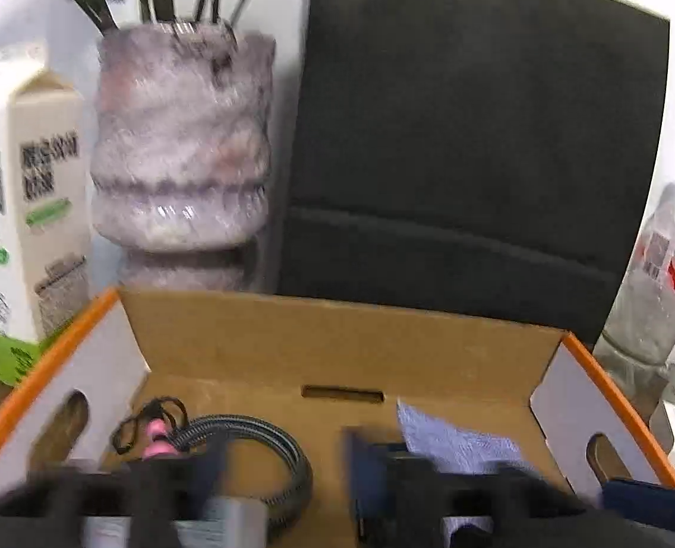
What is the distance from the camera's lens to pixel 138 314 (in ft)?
0.921

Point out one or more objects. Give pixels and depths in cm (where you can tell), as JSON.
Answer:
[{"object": "pinkish vase", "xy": [179, 161], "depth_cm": 24.9}, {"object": "open cardboard box", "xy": [339, 345], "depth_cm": 29.8}, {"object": "coiled grey cable", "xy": [291, 461]}, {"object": "grey-white adapter", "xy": [226, 529], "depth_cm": 12.7}, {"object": "purple cloth", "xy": [458, 446], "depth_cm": 22.1}, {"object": "pink-and-black cord", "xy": [155, 434]}]

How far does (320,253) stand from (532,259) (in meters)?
0.148

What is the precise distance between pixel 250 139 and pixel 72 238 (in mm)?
135

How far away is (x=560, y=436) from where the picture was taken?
0.274m

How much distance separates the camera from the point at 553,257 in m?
0.289

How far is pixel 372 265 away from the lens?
0.963 feet

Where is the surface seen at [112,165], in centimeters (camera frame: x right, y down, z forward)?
(-14.0, -7.2, 25.1)

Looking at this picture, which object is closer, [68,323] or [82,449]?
[82,449]

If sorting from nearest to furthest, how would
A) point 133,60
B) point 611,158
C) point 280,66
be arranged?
point 133,60 → point 611,158 → point 280,66

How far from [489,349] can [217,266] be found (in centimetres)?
20.3

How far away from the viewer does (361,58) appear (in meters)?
0.249

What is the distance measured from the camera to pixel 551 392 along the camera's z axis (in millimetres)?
299

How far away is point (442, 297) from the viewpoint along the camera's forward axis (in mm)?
303

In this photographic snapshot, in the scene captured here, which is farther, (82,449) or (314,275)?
(314,275)

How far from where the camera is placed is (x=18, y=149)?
190mm

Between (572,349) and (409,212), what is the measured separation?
0.153 m

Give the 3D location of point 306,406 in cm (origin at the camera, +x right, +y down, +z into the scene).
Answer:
(-2.1, 9.0, 29.3)
